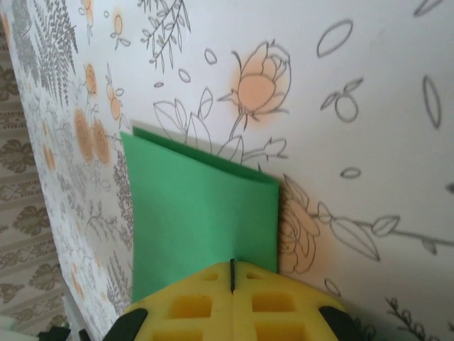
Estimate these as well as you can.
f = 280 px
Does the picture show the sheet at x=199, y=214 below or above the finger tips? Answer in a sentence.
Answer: In the picture, the sheet at x=199, y=214 is above the finger tips.
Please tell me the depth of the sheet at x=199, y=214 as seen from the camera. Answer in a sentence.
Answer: I'd estimate 10.0 cm.
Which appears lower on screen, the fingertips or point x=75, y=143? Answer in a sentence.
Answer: The fingertips are lower in the image.
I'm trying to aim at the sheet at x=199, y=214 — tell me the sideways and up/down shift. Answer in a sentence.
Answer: Translate 1.2 cm left and 1.5 cm up.
